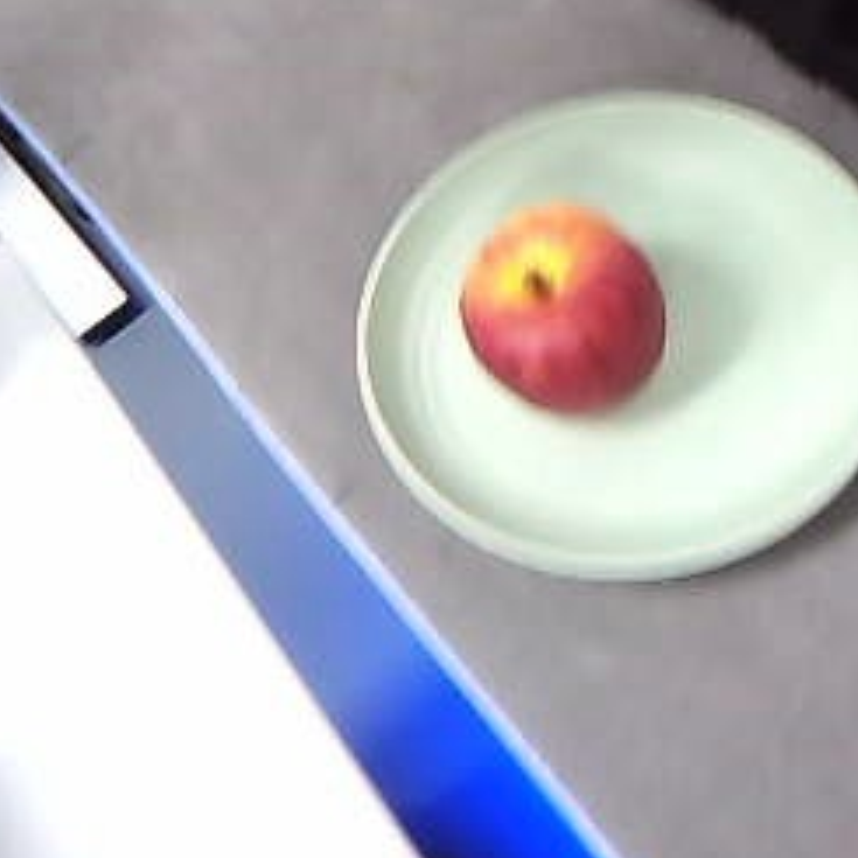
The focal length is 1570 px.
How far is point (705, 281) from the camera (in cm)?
60.4
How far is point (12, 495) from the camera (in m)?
0.623
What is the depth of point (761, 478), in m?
0.550
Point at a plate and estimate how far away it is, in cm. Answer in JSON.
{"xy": [768, 278], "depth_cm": 59.7}
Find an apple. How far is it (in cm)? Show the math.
Position in the image: (558, 306)
Opposite edges: (484, 242), (646, 376)
Apparent size = √((646 - 484)² + (376 - 242)²) = 210 px
Real size ≈ 7.4 cm
Distance = focal length · real size / apparent size = 1570 · 7.4 / 210 = 55.3 cm
